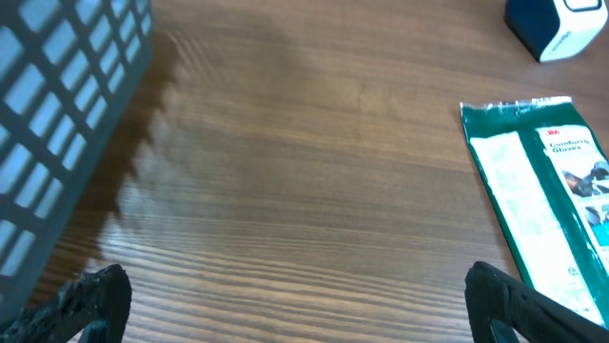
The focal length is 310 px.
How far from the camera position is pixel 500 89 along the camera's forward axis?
15.69 inches

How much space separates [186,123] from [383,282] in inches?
9.18

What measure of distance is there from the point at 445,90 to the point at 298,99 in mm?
188

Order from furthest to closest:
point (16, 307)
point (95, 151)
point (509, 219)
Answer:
point (509, 219) > point (95, 151) > point (16, 307)

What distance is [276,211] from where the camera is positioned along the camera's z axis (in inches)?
10.82

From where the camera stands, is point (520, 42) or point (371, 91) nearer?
point (371, 91)

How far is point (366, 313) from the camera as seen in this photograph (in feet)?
0.815

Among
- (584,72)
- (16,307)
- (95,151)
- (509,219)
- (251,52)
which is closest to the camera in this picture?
(16,307)

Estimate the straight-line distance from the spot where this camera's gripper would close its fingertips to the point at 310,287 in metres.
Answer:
0.167

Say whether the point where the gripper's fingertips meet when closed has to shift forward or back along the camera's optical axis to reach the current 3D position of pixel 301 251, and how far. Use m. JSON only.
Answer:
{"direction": "forward", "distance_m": 0.167}

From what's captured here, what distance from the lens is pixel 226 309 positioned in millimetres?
234

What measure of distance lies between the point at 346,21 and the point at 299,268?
0.326 meters

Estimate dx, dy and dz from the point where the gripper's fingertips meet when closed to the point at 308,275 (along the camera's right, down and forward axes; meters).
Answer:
(0.004, 0.052, 0.159)

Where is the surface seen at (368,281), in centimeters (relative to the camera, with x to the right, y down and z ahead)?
(5.3, 9.2, 26.0)

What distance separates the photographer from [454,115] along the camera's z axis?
36.3 cm

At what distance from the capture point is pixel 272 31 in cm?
37.9

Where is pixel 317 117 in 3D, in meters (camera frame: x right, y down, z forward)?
(0.013, -0.058, 0.329)

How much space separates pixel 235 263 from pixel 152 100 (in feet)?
0.600

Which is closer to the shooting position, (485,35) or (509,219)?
(509,219)

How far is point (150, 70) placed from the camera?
0.323 metres

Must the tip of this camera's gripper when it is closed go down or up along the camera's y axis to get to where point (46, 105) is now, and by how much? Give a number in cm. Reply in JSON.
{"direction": "up", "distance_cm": 7.3}

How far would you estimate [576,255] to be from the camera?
0.922ft

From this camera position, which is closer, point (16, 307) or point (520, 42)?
point (16, 307)

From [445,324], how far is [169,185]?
24.3cm

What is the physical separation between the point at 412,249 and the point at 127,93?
0.976ft

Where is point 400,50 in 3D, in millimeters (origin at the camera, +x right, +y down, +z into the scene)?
(123, -159, 401)

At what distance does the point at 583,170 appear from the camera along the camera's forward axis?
1.014 feet
